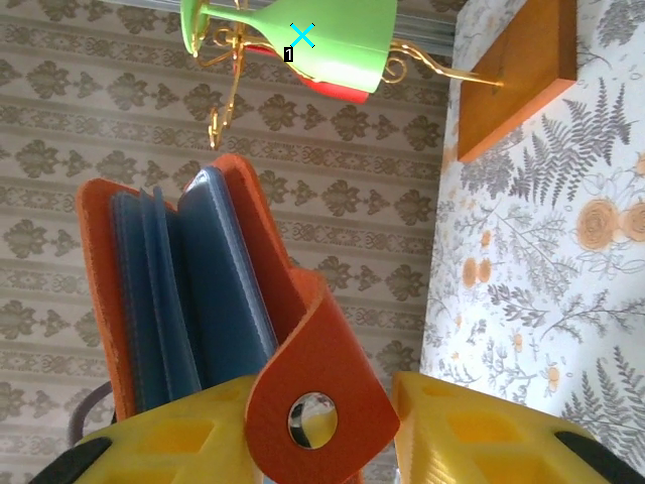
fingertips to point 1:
Left 0.018 m, then up 0.089 m, then forward 0.296 m
